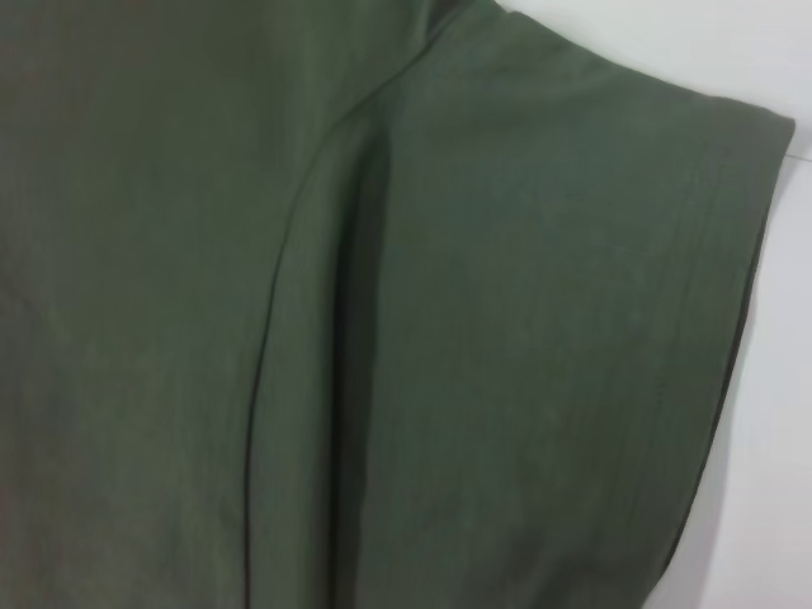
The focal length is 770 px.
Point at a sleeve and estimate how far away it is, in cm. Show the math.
Pixel: (546, 307)
Edges: (349, 287), (725, 383)
Size in pixels = sqrt((725 - 349)^2 + (383 - 287)^2) = 388 px
Actual size ≈ 10.6 cm
Distance = focal length * actual size / size in pixels = 770 * 10.6 / 388 = 21.0 cm
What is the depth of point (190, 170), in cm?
23.3
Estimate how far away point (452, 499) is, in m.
0.206
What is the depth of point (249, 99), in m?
0.234
